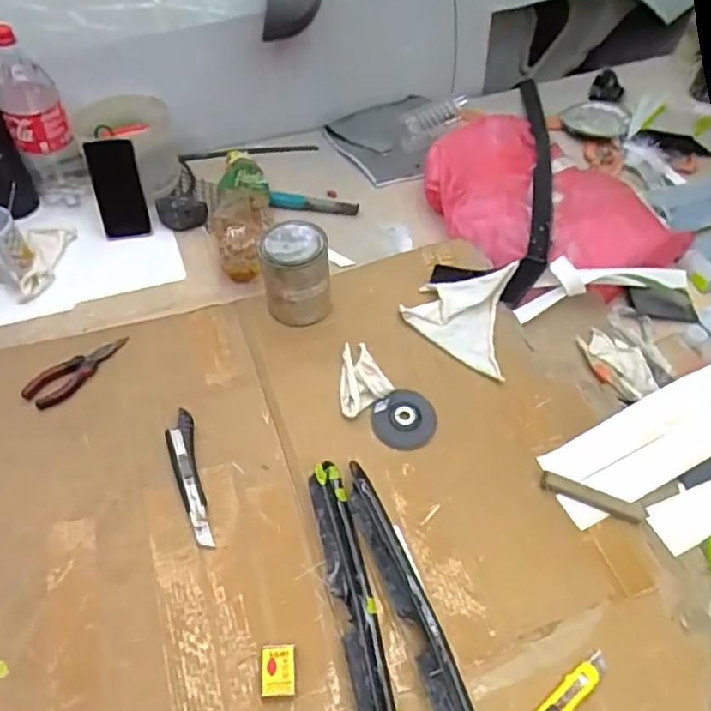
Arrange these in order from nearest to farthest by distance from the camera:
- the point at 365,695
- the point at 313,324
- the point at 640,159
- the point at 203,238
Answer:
1. the point at 365,695
2. the point at 313,324
3. the point at 203,238
4. the point at 640,159

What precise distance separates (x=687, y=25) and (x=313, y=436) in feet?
4.83

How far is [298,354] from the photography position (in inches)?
36.62

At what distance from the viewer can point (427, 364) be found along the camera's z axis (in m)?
0.92

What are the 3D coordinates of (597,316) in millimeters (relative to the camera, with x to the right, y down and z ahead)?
(399, -65, 995)

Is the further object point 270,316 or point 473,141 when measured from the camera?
point 473,141

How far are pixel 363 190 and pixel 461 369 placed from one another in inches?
20.11

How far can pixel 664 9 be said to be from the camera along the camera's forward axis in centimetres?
158.0

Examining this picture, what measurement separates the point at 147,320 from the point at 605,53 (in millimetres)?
1476

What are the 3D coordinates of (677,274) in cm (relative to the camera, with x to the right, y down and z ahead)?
(56.9, -14.2, 106.3)

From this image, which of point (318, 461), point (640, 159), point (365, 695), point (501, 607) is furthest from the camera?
point (640, 159)

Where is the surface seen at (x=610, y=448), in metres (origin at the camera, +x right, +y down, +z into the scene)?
(0.363, 0.133, 0.860)

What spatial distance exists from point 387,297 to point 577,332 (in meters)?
0.31

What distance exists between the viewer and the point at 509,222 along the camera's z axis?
3.524 feet

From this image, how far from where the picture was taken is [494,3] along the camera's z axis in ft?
4.33

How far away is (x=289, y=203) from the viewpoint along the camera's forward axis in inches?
45.30

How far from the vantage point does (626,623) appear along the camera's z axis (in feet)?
2.39

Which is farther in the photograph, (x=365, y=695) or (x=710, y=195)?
(x=710, y=195)

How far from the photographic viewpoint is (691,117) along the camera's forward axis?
1.26 meters

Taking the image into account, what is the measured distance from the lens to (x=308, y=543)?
30.40 inches

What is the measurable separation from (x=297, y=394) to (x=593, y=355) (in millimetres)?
468

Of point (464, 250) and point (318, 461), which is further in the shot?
point (464, 250)

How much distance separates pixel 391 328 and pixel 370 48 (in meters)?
0.69
